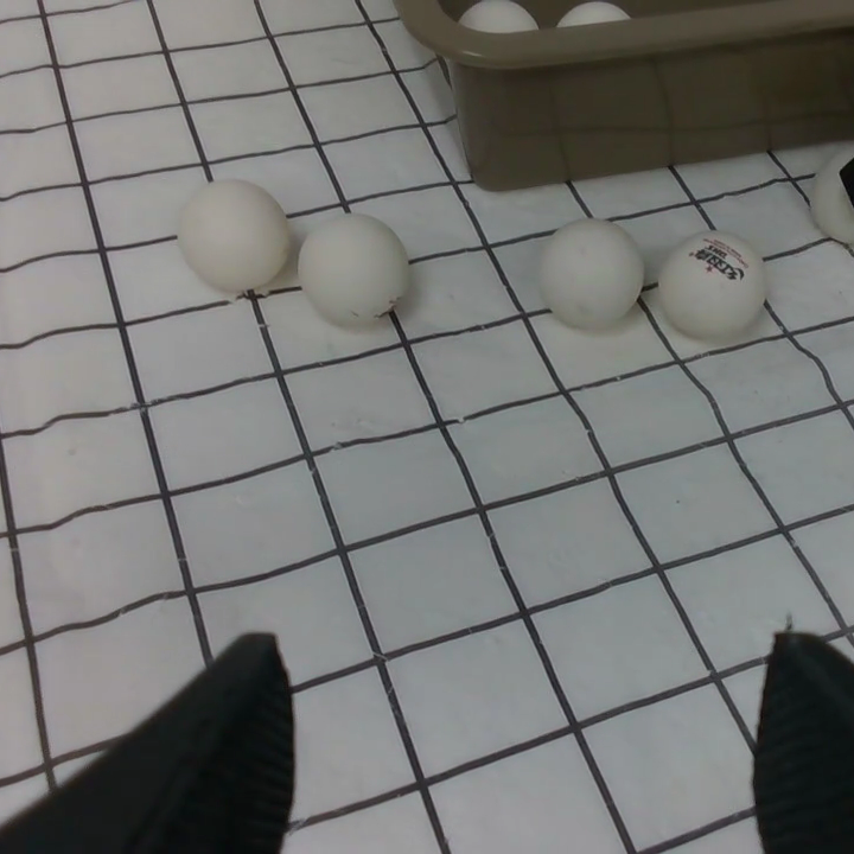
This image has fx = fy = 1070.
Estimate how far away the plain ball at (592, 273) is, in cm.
39.5
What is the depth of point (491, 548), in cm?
35.7
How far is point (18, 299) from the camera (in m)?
0.401
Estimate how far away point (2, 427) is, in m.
0.367
